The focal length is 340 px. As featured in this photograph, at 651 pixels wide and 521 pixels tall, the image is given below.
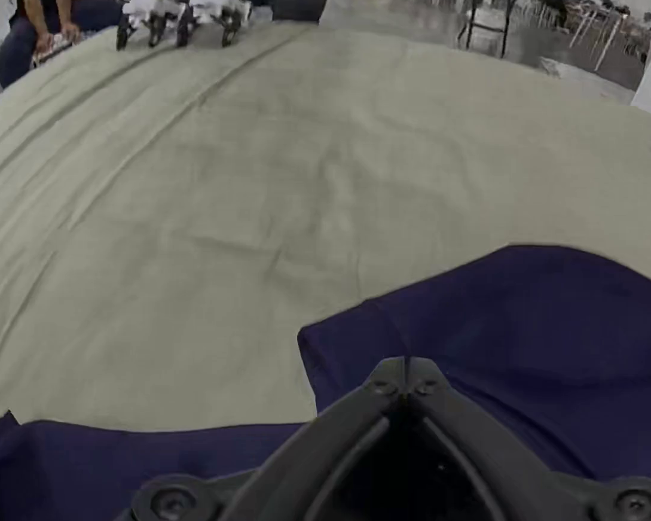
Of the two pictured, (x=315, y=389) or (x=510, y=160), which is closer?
(x=315, y=389)

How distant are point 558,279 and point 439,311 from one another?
0.092 meters

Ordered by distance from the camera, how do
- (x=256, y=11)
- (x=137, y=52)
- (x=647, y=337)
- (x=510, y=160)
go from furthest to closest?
(x=256, y=11)
(x=137, y=52)
(x=510, y=160)
(x=647, y=337)

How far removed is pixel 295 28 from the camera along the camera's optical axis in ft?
2.421

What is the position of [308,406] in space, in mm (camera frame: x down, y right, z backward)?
(90, -14, -201)

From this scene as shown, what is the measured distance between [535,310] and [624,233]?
0.806 feet

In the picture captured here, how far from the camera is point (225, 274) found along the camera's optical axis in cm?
26.2

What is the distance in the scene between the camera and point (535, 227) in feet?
0.964

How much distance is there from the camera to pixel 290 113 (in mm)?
420

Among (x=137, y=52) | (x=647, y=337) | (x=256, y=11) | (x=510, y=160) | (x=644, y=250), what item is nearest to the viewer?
(x=647, y=337)

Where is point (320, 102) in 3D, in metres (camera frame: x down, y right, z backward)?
(-0.217, -0.015, -0.442)

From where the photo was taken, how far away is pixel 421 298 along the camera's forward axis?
0.652 feet

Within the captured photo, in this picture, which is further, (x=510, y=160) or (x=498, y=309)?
(x=510, y=160)

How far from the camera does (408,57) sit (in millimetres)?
603

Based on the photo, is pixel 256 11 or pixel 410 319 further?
pixel 256 11

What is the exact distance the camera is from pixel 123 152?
369 millimetres

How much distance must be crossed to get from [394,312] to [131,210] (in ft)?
0.890

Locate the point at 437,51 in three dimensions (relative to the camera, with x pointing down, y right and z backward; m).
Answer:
(-0.484, 0.240, -0.654)

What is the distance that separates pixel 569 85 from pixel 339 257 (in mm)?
798

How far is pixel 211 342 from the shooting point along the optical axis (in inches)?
8.95

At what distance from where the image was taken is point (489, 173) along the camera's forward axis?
0.347 m

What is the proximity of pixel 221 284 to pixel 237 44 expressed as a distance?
2.028 ft

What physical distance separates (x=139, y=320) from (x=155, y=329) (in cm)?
1.6
